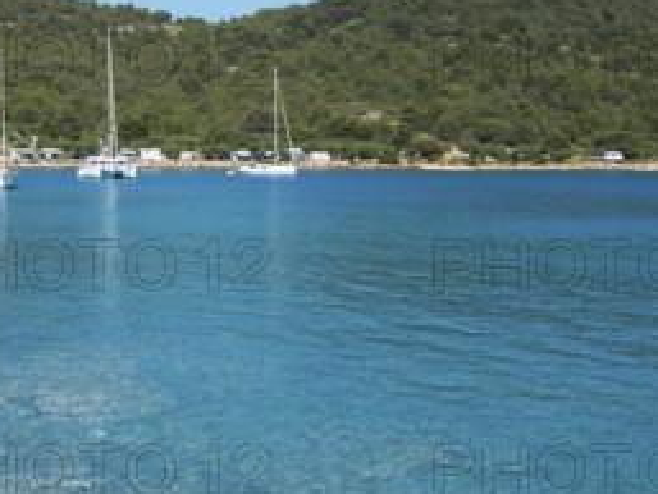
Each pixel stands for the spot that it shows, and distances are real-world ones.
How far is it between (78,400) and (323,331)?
37.7 feet

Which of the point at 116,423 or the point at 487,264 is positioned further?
the point at 487,264

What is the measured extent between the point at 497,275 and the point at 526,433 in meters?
27.7

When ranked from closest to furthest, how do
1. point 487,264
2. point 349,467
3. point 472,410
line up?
point 349,467, point 472,410, point 487,264

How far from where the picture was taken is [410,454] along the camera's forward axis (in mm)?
23680

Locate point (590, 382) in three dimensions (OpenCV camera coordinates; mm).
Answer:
(6254, 3306, 30969)

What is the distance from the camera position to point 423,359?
33.2 metres

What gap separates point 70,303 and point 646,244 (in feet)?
121

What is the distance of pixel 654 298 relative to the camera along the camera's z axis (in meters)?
46.4

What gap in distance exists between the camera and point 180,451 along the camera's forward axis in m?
23.4

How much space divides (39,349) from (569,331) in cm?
1574

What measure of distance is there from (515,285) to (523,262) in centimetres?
922

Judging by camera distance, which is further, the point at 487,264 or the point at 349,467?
the point at 487,264

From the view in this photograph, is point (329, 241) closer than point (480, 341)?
No

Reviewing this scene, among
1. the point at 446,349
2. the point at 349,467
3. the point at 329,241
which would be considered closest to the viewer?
the point at 349,467

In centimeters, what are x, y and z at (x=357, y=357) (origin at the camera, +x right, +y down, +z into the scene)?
(74, 293, 3333)

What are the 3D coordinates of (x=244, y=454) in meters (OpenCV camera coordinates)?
(-1.58, 3.91, 23.33)

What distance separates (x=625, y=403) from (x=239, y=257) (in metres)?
33.3

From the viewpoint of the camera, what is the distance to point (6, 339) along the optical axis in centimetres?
3517

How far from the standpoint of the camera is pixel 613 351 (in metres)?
35.2

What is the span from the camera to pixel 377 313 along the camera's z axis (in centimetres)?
4094

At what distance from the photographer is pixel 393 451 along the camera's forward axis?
23.8 metres

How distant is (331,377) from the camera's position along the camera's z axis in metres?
30.6
